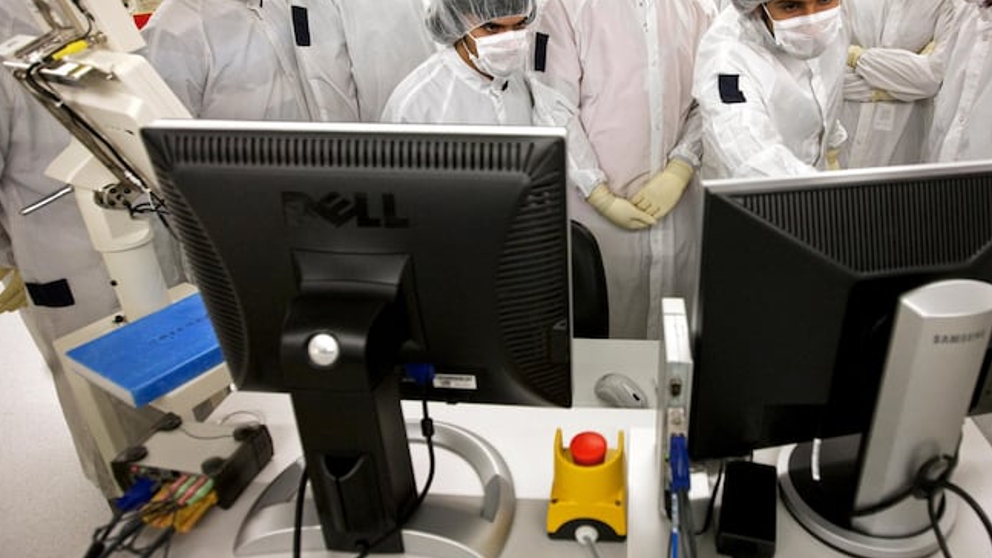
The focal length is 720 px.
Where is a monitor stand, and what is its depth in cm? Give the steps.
Location: (899, 429)
Edge pixels: (834, 546), (975, 282)
Apparent size = √((975 − 834)² + (546 − 282)²) = 299 px
Real size ≈ 30.3 cm
Distance = focal length × real size / apparent size = 720 × 30.3 / 299 = 73.0 cm
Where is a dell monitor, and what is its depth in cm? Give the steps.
Location: (376, 284)
Edge pixels: (167, 121), (569, 403)
Apparent size = √((569 − 167)² + (403 − 121)²) = 491 px
Real size ≈ 48.4 cm
Distance = focal length × real size / apparent size = 720 × 48.4 / 491 = 71.0 cm
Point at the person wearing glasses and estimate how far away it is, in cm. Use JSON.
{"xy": [629, 86], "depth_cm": 163.2}
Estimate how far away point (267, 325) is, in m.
0.745
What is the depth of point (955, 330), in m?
0.670
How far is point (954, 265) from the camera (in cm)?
70.0
